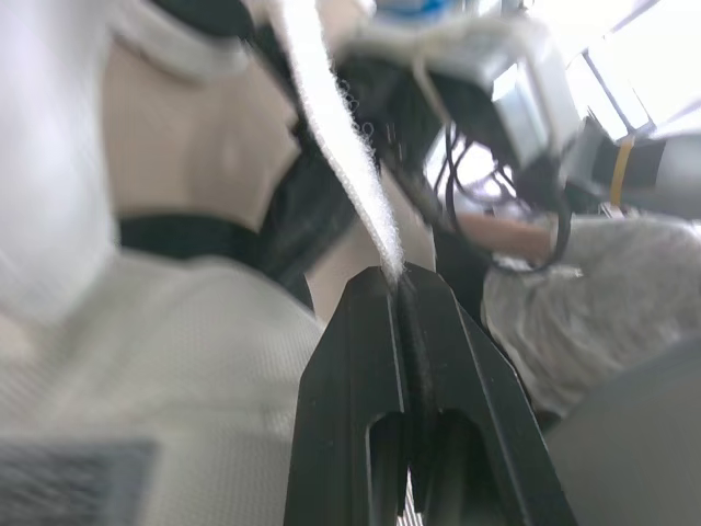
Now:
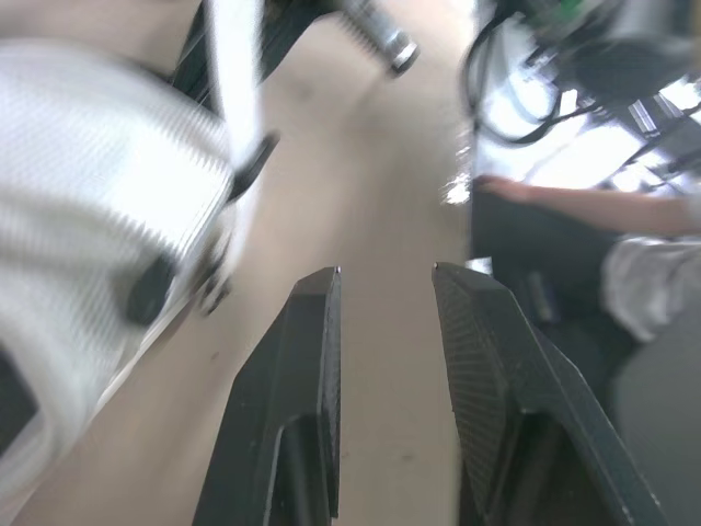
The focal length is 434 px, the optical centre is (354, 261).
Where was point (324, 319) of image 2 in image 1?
on the gripper
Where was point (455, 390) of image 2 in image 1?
on the gripper
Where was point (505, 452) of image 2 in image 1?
on the gripper
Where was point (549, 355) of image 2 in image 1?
on the gripper
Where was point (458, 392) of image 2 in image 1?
on the gripper
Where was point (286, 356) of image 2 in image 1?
on the gripper
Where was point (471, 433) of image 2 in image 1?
on the gripper
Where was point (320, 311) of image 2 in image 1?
on the gripper
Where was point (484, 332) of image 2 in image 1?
on the gripper
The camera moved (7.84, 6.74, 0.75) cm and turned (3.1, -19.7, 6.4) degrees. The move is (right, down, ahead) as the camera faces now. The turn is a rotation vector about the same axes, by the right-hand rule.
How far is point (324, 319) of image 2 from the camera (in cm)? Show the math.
In image 1: it moves with the camera, so can't triangulate
Depth ≈ 7.3 cm
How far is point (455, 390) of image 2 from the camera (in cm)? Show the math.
In image 1: it moves with the camera, so can't triangulate
Depth ≈ 8.0 cm
